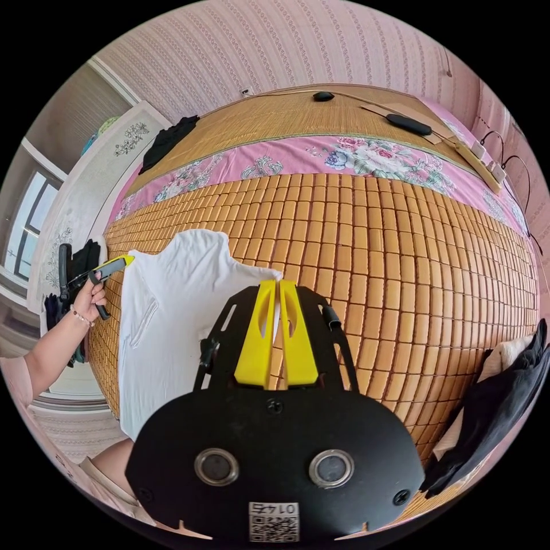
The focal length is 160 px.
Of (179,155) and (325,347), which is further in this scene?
(179,155)

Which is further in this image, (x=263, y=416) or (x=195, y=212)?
(x=195, y=212)

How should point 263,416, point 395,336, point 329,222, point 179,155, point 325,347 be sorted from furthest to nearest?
point 179,155 > point 329,222 > point 395,336 > point 325,347 > point 263,416

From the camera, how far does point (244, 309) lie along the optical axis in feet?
0.291

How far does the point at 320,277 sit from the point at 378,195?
0.186m

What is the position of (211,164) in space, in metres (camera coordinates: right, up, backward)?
(-0.209, 0.376, -0.413)

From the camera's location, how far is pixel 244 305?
91 millimetres

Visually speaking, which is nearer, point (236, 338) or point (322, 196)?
point (236, 338)

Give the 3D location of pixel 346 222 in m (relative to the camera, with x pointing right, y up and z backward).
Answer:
(0.110, 0.092, -0.227)

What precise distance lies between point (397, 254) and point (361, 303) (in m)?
0.093

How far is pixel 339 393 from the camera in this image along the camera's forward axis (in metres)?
0.047

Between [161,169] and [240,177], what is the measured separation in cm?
66.5

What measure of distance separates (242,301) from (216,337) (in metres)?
0.028

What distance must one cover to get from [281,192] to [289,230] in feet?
0.304

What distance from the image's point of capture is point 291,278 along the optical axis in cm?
22.9

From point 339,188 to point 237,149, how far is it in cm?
36.6

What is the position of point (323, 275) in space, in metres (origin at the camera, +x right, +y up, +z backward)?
(0.065, 0.007, -0.216)

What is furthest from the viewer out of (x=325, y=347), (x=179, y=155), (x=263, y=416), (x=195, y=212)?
(x=179, y=155)

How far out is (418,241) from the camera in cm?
18.1

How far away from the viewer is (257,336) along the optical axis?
2.92 inches

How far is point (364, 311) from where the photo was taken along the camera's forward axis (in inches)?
7.36

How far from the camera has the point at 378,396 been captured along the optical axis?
14.9 cm

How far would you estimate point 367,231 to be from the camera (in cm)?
21.3
